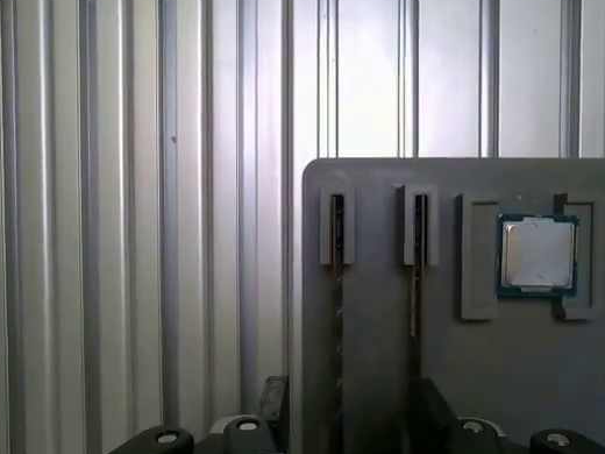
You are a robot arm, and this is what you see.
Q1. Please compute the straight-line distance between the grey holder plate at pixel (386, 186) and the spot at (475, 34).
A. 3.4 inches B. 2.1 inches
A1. A

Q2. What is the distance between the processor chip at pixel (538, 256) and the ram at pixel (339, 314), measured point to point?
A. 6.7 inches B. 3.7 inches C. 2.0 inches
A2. B

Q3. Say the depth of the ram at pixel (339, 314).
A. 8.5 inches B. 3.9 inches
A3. A

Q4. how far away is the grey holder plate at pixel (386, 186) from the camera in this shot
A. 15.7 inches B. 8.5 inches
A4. B

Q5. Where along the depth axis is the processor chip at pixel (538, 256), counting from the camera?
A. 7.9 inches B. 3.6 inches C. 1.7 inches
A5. A

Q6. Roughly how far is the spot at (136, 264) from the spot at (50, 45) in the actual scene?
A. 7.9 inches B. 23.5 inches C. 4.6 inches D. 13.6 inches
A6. C

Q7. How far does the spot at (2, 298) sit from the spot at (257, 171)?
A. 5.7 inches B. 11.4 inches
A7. A

